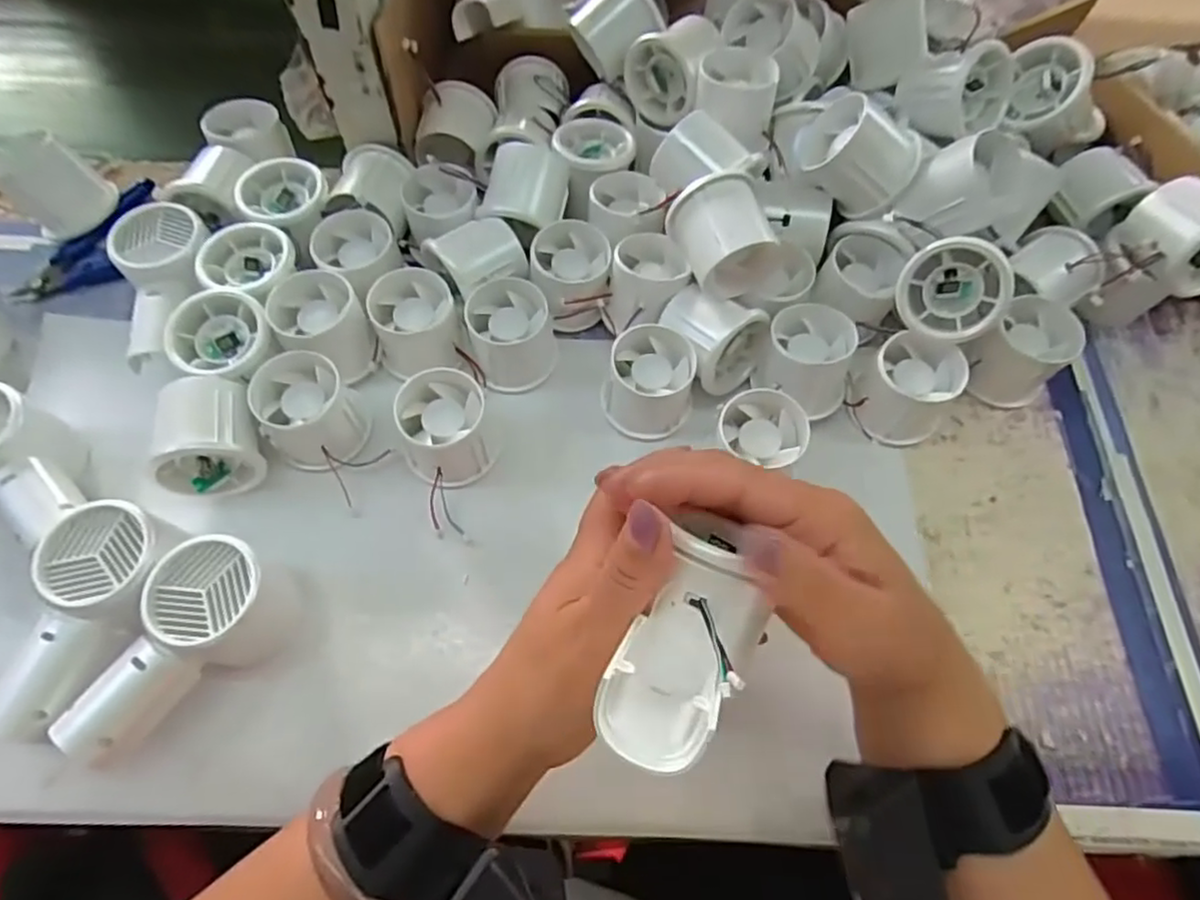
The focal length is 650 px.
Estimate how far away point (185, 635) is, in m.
0.30
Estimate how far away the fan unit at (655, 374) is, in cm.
40.2
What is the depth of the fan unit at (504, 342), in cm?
41.4
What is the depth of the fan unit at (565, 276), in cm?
43.4
